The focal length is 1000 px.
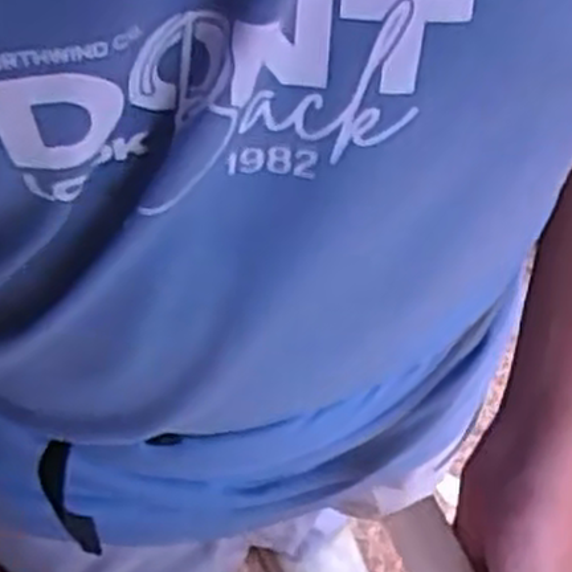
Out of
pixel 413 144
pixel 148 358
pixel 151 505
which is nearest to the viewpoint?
pixel 413 144

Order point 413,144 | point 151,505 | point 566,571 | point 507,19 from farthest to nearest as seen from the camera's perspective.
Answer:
1. point 151,505
2. point 566,571
3. point 413,144
4. point 507,19

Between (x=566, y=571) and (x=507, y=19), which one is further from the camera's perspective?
(x=566, y=571)

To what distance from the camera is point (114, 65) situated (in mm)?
259

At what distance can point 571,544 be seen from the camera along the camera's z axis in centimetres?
47.2

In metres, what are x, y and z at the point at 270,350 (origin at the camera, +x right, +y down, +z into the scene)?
(-0.005, 0.025, 0.383)

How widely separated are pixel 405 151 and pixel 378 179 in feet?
0.049

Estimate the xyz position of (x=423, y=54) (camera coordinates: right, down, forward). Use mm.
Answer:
(38, -64, 274)

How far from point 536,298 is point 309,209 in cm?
22.1

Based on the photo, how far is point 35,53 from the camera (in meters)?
0.251

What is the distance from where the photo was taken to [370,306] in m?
0.372

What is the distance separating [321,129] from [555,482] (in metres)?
0.255

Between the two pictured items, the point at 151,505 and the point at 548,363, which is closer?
the point at 548,363

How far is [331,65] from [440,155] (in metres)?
0.048

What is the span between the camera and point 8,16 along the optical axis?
0.794ft

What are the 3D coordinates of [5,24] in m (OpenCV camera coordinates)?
(-0.065, -0.061, 0.244)

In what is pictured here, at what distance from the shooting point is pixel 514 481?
48.3 centimetres

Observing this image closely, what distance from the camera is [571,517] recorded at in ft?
1.543

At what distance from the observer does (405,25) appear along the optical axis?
0.268m

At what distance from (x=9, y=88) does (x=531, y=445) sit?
1.046ft

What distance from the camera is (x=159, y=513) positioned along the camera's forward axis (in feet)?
2.033

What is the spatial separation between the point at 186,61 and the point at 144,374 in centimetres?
14.7
